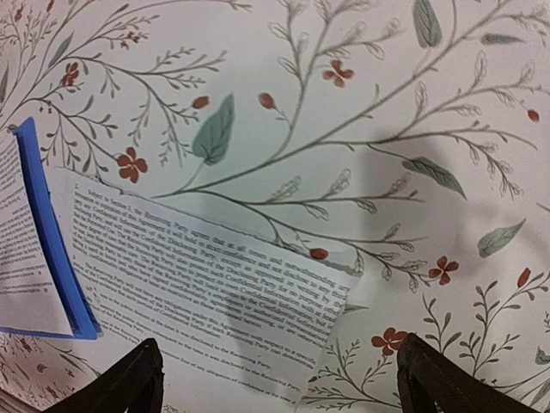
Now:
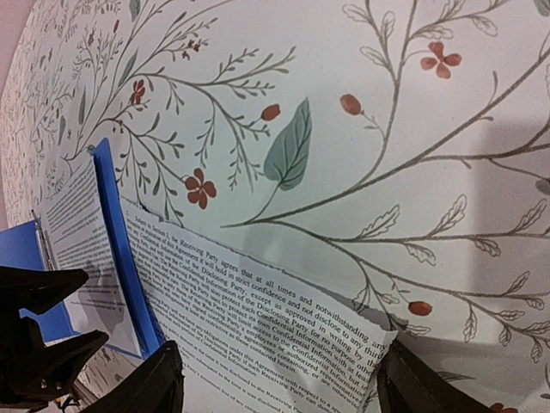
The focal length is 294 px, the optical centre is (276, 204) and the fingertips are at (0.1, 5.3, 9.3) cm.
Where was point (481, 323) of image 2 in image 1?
[367, 263]
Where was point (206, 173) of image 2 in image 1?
[138, 151]
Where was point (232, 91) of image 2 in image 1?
[167, 82]
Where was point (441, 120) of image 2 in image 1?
[334, 116]
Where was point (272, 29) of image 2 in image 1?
[208, 33]
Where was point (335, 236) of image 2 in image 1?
[250, 200]
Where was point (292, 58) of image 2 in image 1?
[223, 60]
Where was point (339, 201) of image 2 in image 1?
[254, 174]
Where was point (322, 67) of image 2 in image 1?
[246, 70]
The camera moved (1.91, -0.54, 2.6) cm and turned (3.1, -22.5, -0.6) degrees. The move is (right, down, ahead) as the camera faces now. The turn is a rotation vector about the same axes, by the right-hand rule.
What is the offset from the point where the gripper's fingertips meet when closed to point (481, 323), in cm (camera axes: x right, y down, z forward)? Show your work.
In image 1: (367, 263)
Lens distortion: too large to triangulate
Depth ≈ 7.5 cm
Right of the camera ≈ 6.7 cm
Down from the camera ≈ 3.9 cm
Offset = (right, down, depth) - fingertips = (6.7, 3.9, 7.5) - (0.1, 5.3, 9.3) = (6.6, -1.4, -1.8) cm
Is that point where the fingertips would close? no
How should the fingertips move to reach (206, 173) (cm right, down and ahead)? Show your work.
In image 1: (138, 151)
Lens distortion: too large to triangulate
Depth ≈ 12.7 cm
Right of the camera = (x - centre x) × depth / focal length = (206 - 276) × 12.7 / 294 = -3.0 cm
Down from the camera = (y - centre y) × depth / focal length = (173 - 204) × 12.7 / 294 = -1.3 cm
Offset = (right, down, depth) - fingertips = (-3.0, -1.3, 12.7) - (0.1, 5.3, 9.3) = (-3.1, -6.6, 3.4) cm
Is that point where the fingertips would close? no
